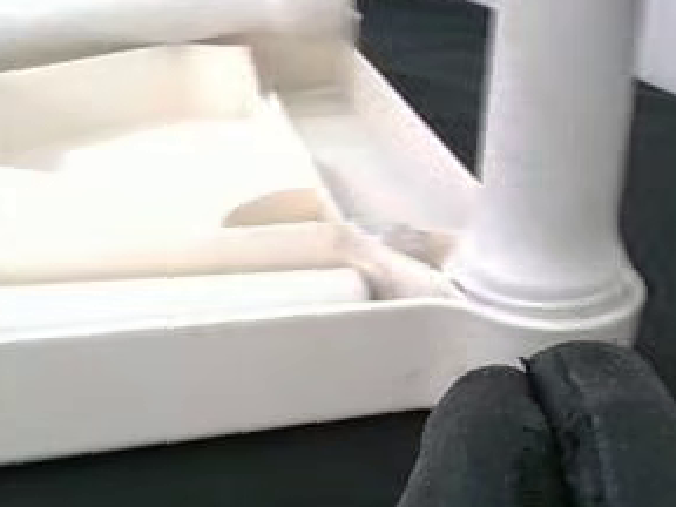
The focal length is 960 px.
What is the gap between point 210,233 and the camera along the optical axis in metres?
0.26

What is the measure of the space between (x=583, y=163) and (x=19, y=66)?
0.857ft

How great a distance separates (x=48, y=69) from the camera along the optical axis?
387 mm

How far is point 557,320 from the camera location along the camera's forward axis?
236 mm

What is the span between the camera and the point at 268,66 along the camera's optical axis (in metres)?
0.43

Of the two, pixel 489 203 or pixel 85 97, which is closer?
pixel 489 203

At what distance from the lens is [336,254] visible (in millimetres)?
256

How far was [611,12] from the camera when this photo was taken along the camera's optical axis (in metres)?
0.20

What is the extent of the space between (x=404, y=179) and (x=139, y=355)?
16.6cm

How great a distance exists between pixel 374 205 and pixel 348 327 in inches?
4.75

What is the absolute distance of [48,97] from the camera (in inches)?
15.14

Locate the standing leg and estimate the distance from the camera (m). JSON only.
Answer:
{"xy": [562, 92], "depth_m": 0.214}

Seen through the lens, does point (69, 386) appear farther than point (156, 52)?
No

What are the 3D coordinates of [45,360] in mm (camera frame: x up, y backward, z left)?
(-24, -218, 64)

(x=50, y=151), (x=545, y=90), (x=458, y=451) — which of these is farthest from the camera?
(x=50, y=151)

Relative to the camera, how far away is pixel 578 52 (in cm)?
20.7

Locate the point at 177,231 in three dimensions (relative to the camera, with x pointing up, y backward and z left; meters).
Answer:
(0.005, -0.259, 0.042)

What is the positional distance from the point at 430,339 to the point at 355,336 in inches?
0.79
